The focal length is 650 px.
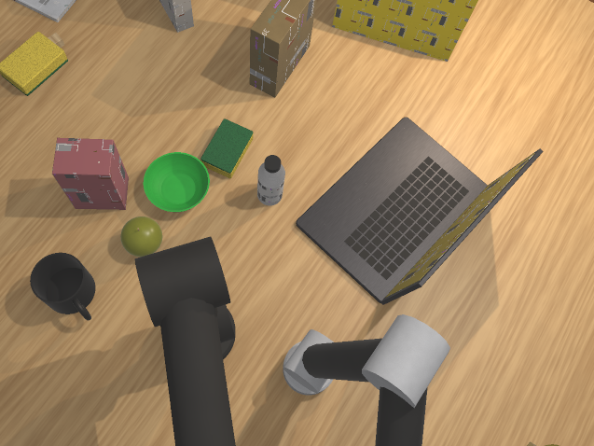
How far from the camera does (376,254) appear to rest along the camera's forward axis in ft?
4.15

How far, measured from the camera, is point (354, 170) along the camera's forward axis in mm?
1324

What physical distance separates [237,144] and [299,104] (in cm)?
17.4

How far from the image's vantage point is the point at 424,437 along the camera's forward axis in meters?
1.17

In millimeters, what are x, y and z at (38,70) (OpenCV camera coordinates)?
(-518, -306, 1320)

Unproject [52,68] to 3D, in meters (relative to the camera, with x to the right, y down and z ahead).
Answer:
(-0.499, -0.316, 1.346)

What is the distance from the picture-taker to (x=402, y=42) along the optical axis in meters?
1.43

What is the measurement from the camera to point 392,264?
1260mm

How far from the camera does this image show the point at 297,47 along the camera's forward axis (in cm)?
133.9

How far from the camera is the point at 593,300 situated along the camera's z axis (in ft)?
4.19

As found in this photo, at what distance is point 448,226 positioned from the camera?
1297 mm

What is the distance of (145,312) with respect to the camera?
1.21 metres

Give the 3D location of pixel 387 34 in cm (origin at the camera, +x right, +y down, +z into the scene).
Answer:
(19.9, -41.5, 141.9)
